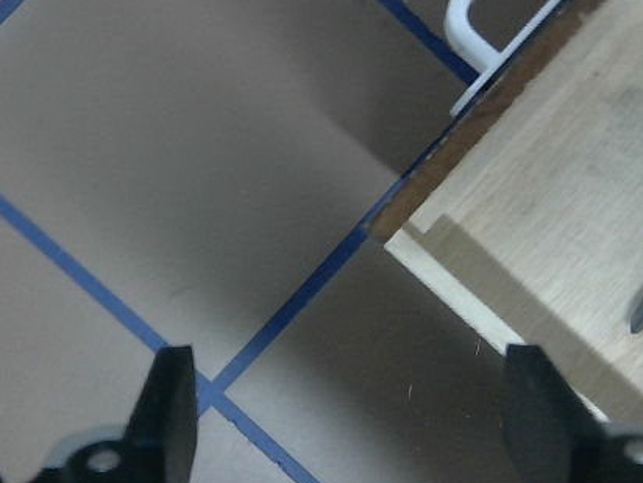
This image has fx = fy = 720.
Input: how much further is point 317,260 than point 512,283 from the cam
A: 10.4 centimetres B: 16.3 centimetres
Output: A
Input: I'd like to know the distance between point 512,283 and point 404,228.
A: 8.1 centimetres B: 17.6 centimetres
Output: A
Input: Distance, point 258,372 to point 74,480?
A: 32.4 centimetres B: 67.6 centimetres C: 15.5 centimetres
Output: A
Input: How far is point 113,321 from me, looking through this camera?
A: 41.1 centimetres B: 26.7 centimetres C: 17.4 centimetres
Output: A
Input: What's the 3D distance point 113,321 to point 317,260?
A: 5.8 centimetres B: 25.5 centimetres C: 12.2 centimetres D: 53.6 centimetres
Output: C
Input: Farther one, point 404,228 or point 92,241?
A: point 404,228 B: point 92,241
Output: B
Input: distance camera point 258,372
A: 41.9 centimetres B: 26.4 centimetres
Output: A
